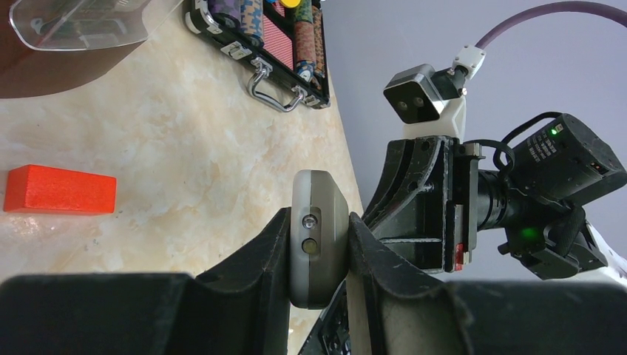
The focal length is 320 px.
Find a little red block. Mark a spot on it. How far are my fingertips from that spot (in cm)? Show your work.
Where the fingertips would meet: at (318, 219), depth ≈ 14.9 cm
Little red block: at (46, 190), depth ≈ 18.5 cm
Ahead = object depth − fingertip depth = 18.5 − 14.9 = 3.6 cm
Right of the fingertips ≈ -16.0 cm
Down from the fingertips ≈ -1.2 cm
Total distance = √(ahead² + right² + down²) = √(3.6² + (-16.0)² + (-1.2)²) = 16.4 cm
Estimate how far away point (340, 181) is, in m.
0.67
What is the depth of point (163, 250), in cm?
27.6
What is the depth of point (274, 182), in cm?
44.7
